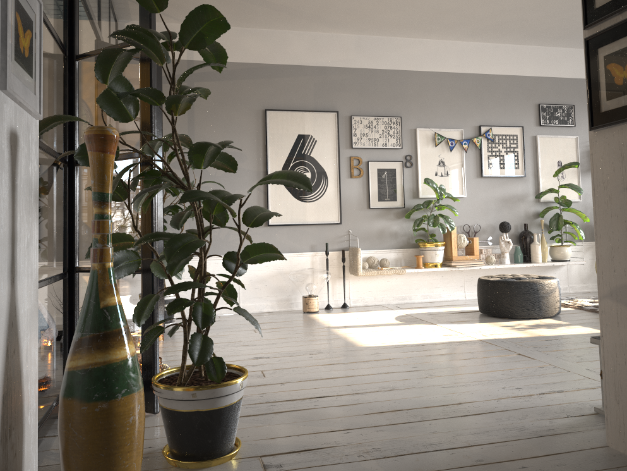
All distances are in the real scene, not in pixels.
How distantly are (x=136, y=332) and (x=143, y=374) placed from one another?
0.20 meters

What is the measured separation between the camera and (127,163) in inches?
106

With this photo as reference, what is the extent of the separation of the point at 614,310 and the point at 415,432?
2.96 ft

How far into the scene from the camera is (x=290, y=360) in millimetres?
3651

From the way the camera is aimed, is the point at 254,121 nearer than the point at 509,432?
No

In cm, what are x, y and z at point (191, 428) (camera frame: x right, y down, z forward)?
(-43, 68, 203)

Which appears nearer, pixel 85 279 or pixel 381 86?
pixel 85 279

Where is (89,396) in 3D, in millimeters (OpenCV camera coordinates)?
(-554, 395, 1416)

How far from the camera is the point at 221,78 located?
5760 millimetres

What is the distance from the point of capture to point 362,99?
6132mm

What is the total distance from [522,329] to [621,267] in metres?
2.63

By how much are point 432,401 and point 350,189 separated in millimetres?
3629

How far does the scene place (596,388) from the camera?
2.86m

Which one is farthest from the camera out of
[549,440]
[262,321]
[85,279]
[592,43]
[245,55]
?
[245,55]

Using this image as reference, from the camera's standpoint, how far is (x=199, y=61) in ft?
18.7

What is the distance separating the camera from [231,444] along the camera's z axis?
2.13 meters

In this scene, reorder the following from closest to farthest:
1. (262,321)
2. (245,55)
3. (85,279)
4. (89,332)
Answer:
(89,332) → (85,279) → (262,321) → (245,55)

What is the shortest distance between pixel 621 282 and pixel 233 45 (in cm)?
478

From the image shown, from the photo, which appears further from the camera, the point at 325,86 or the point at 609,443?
the point at 325,86

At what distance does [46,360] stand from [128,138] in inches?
41.9

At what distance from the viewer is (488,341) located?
160 inches

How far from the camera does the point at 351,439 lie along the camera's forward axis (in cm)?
228

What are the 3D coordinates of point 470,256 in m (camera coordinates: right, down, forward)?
(1.72, 0.23, 6.16)
